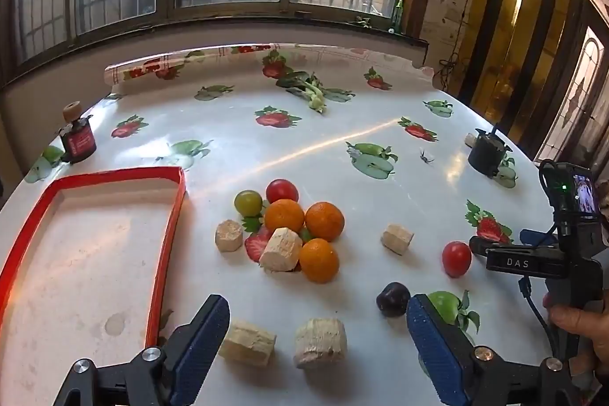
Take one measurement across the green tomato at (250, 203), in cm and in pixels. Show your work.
Physical size ≈ 2.3 cm
Opposite edges: (234, 203), (262, 203)
Apparent size = 262 − 234 = 28 px
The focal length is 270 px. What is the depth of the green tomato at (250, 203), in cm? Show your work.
Distance = focal length × physical size ÷ apparent size = 270 × 2.3 ÷ 28 = 22.2 cm
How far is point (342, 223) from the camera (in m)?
0.207
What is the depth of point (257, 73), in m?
0.373
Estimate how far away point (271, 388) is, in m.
0.149
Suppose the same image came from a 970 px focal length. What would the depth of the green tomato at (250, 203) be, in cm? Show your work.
Distance = focal length × physical size ÷ apparent size = 970 × 2.3 ÷ 28 = 79.7 cm
